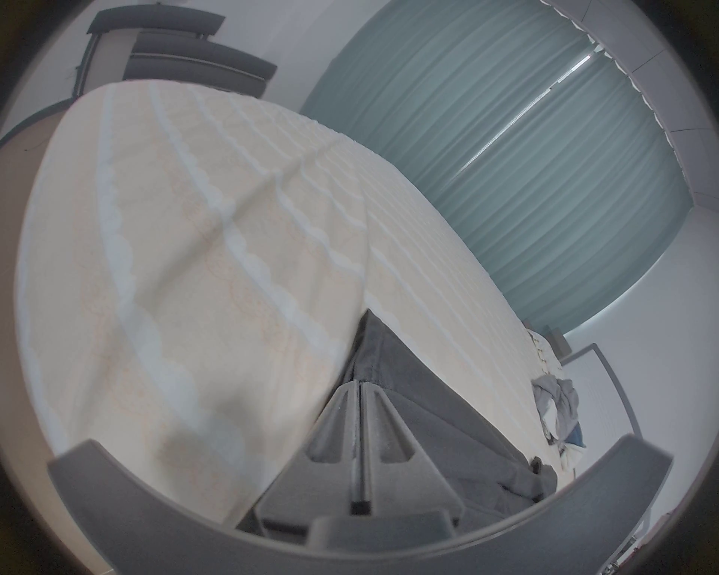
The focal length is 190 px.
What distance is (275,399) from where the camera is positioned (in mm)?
85

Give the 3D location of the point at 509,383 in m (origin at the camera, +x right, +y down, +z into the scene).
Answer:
(0.310, 0.196, 0.309)

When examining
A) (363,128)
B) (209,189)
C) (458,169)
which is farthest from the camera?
(363,128)

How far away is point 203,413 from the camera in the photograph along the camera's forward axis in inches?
2.41

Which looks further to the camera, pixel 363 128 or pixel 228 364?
pixel 363 128

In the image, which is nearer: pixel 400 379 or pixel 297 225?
pixel 400 379

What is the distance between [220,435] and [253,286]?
3.28 inches

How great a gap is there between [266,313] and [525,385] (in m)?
0.63

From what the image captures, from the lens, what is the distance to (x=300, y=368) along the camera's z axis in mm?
103

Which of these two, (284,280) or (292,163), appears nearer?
(284,280)

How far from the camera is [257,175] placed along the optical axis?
0.17 meters

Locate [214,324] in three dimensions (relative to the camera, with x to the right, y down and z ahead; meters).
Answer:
(-0.074, 0.019, 0.085)

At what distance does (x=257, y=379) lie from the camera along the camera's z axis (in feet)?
0.28

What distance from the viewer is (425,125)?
1.22m

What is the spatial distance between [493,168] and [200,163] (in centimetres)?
171.2

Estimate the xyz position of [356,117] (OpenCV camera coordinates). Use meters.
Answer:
(-0.018, -1.561, 1.426)

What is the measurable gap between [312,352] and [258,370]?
0.03 meters

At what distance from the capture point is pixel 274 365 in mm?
95

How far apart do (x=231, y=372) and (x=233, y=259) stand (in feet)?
0.23

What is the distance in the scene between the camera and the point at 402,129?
131.1 cm

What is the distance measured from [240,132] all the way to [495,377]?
552mm

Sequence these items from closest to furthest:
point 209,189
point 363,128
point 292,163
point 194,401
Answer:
point 194,401
point 209,189
point 292,163
point 363,128

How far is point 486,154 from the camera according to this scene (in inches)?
43.70
